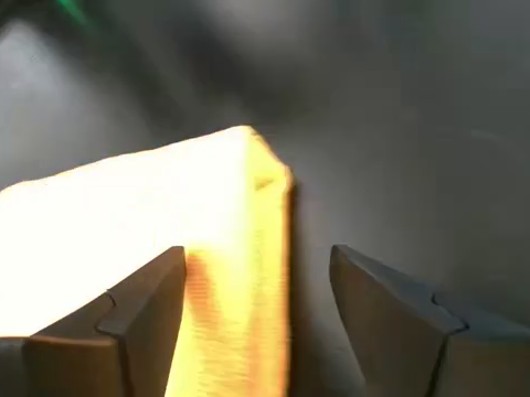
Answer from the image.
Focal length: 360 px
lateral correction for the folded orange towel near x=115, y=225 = left
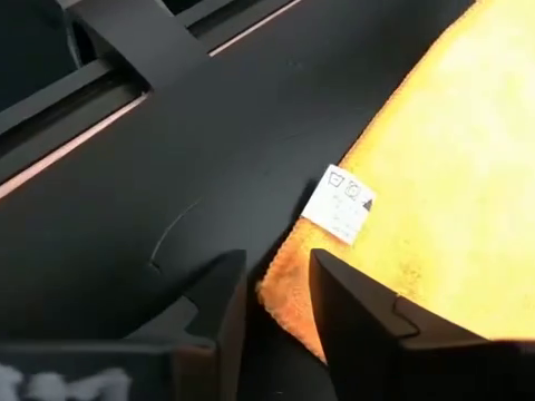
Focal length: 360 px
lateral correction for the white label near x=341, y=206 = right
